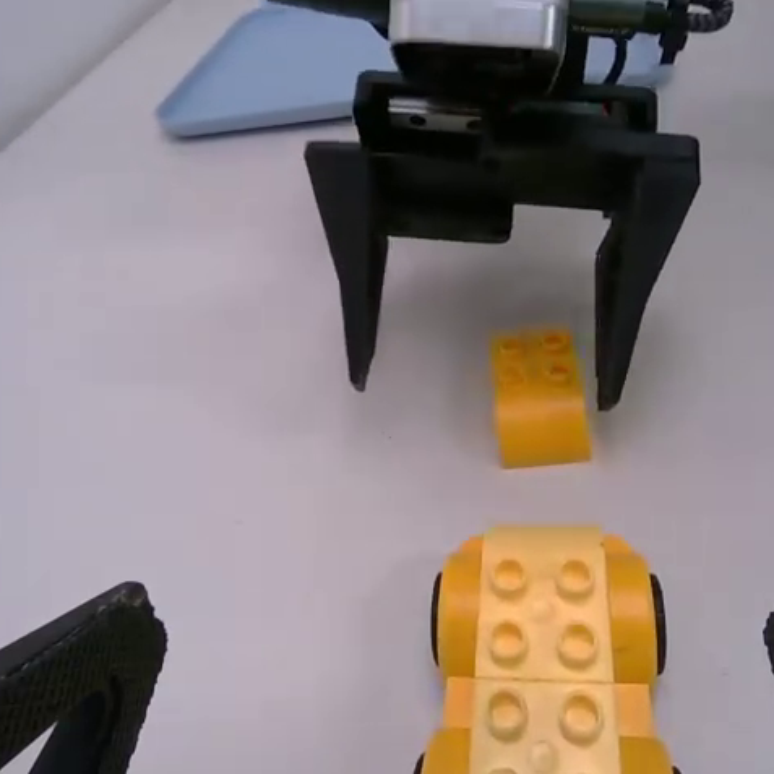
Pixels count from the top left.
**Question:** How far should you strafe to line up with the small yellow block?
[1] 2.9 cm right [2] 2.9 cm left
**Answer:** [1]

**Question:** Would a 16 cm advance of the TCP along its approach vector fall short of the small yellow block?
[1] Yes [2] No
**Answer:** [2]

